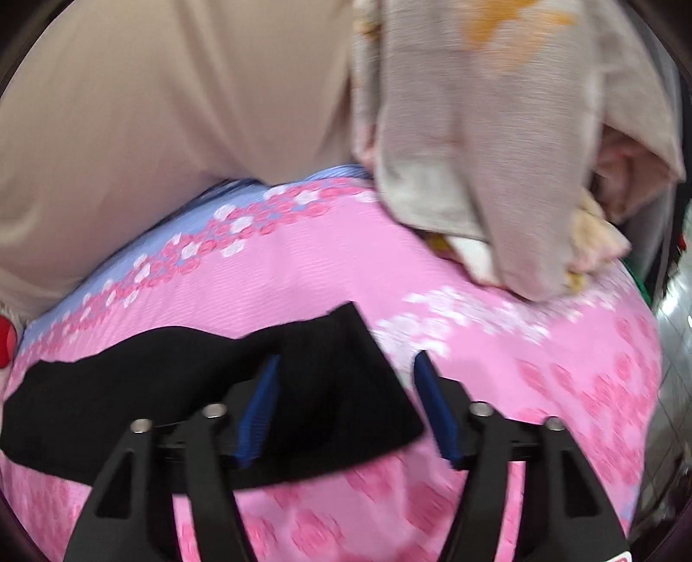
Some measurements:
[request] Compute the depth of point (358, 312) in camera coordinates.
A) 21.4 centimetres
B) 13.1 centimetres
C) 35.1 centimetres
[reply] A
[request] Report the point-to-point distance between point (485, 363) and the beige curtain at (152, 108).
A) 51.9 centimetres
B) 26.4 centimetres
[reply] A
[request] I need to know if the beige curtain at (152, 108) is closer than 13 centimetres to the camera.
A) No
B) Yes
[reply] A
[request] Tell me how far into the scene point (401, 318) sits, measured from the camera.
A) 20.9 centimetres
B) 10.1 centimetres
[reply] A
